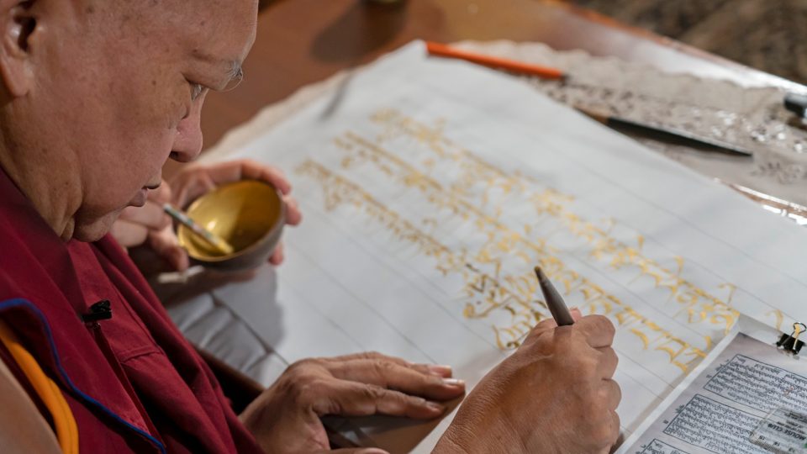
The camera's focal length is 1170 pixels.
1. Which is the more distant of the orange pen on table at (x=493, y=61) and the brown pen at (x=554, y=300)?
orange pen on table
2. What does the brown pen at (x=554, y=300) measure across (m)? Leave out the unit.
0.011
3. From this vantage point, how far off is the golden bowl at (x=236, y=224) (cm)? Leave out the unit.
98.3
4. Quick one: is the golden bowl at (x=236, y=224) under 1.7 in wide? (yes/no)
no
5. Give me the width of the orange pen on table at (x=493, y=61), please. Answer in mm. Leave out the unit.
8
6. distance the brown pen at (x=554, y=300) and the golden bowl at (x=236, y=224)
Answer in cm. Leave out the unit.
31.6
